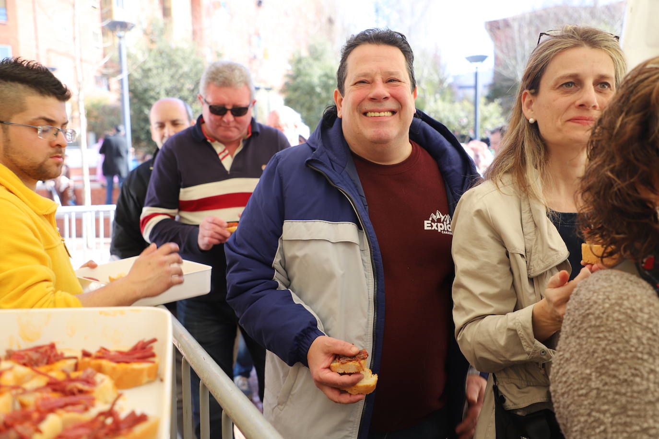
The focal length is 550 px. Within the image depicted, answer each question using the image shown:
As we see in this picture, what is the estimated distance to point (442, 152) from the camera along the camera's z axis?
8.09ft

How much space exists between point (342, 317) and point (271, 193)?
0.58 m

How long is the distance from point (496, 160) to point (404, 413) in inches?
41.6

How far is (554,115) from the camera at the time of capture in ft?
6.15

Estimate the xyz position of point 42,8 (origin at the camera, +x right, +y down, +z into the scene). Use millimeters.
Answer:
(-8918, -6548, 17094)

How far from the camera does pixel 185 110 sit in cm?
492

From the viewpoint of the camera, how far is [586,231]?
1.27 meters

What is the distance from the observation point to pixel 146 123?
23984 millimetres

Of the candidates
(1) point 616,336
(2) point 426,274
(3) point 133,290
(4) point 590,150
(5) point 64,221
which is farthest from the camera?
(5) point 64,221

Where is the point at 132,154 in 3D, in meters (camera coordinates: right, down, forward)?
(-7.06, -2.34, 19.67)

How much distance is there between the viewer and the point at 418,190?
7.69 ft

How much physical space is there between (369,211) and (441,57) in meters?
32.2

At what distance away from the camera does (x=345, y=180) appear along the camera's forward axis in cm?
219

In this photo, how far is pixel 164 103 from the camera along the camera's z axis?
4.85 m

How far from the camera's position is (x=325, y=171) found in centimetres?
218

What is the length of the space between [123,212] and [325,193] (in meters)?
2.27

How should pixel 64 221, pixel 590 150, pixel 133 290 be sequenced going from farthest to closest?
pixel 64 221 → pixel 133 290 → pixel 590 150

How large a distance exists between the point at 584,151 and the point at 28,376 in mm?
1807

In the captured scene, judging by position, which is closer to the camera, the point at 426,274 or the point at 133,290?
the point at 133,290

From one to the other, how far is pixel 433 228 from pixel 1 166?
5.23ft

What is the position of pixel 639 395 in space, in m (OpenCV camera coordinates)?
(0.54, 0.31, 0.96)

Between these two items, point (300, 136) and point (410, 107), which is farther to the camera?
point (300, 136)

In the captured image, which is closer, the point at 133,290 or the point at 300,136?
the point at 133,290
